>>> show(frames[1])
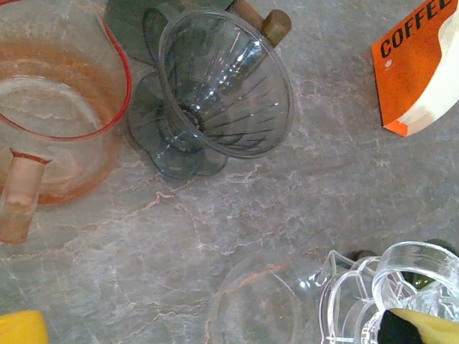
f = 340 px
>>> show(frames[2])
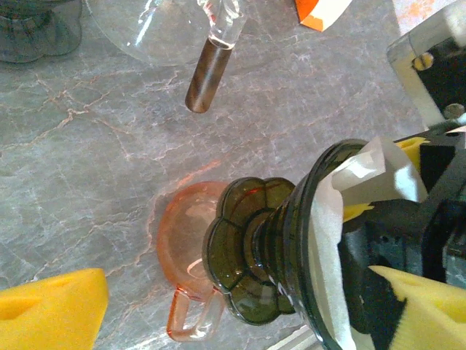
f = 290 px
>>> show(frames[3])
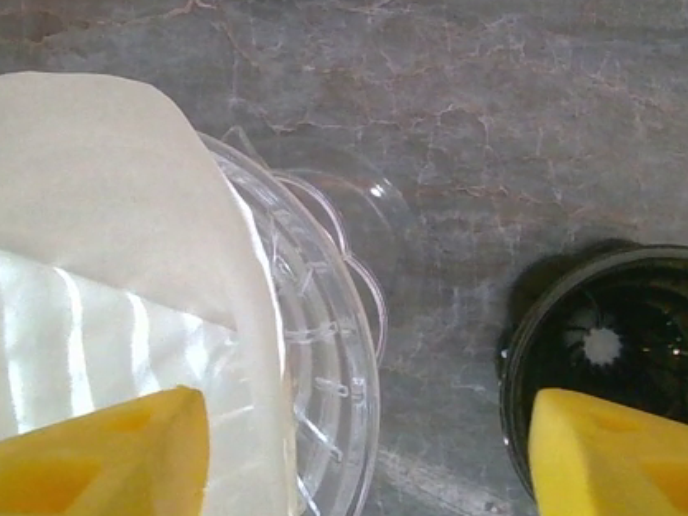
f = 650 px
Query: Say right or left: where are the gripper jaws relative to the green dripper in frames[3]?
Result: left
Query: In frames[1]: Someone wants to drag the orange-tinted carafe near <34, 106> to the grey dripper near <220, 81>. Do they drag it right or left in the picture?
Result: right
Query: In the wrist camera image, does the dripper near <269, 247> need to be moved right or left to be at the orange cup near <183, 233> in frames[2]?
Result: left
